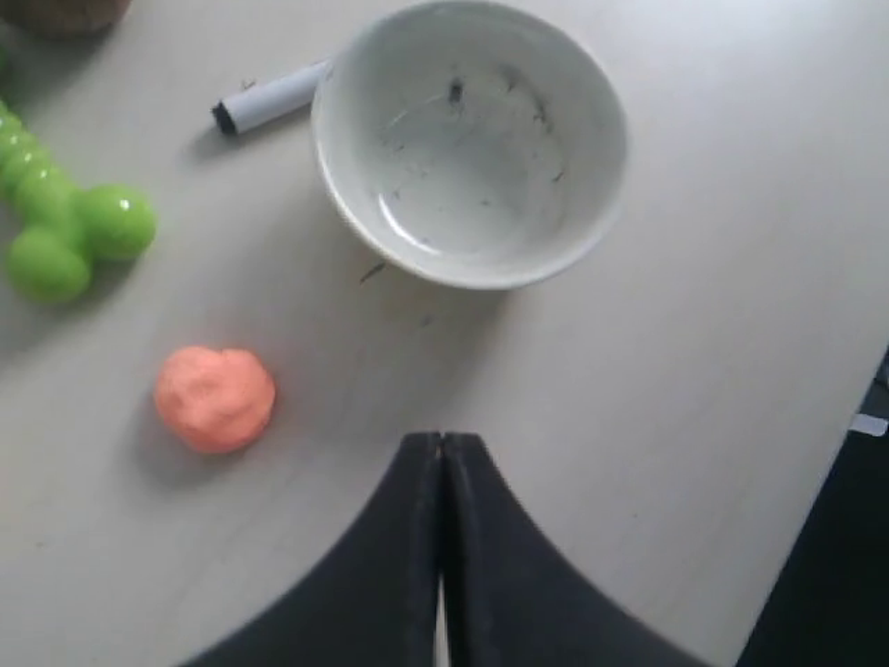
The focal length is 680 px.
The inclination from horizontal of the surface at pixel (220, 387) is 5 degrees.
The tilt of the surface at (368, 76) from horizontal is 65 degrees.
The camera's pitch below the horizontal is 76 degrees.
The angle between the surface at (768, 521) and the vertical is 90 degrees.
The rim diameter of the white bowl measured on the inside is 11.7 cm.
